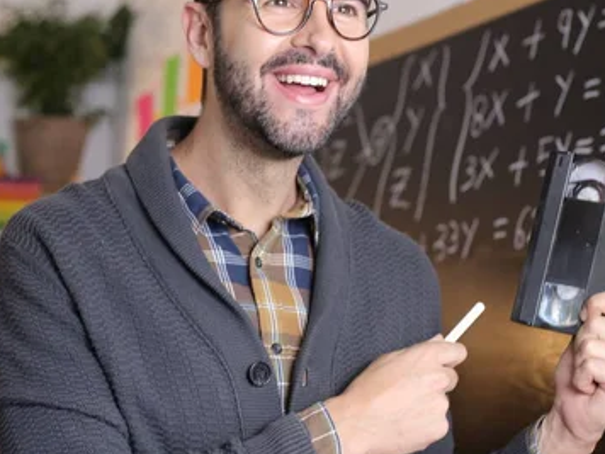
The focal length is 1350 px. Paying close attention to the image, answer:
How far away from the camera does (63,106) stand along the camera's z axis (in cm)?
485

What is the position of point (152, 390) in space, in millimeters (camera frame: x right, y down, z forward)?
(-164, 178, 1476)

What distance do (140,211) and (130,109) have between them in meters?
3.49

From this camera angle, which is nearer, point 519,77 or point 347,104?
point 347,104

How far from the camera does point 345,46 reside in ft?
5.19

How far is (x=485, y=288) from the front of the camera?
8.63 ft

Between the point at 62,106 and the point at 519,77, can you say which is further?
the point at 62,106

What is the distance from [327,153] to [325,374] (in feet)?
6.08

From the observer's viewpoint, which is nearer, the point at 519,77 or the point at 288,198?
the point at 288,198

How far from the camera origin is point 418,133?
117 inches

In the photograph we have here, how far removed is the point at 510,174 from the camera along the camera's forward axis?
2.58 metres

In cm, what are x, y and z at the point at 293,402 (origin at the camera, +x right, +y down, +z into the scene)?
(-1, 20, 152)

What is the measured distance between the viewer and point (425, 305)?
1.76 metres

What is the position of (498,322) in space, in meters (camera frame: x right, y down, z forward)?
(0.37, 0.18, 2.56)

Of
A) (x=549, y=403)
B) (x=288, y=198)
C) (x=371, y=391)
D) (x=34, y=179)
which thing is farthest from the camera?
(x=34, y=179)

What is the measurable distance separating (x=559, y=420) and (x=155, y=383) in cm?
48

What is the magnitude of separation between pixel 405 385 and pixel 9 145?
12.4ft

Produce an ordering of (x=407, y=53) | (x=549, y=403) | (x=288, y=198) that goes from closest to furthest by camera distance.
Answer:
(x=288, y=198) < (x=549, y=403) < (x=407, y=53)

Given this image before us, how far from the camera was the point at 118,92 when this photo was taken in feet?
16.9

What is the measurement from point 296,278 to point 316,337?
106 millimetres

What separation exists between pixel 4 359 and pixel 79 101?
3.61 meters

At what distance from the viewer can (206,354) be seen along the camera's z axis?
149 centimetres

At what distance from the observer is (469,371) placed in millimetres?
2639
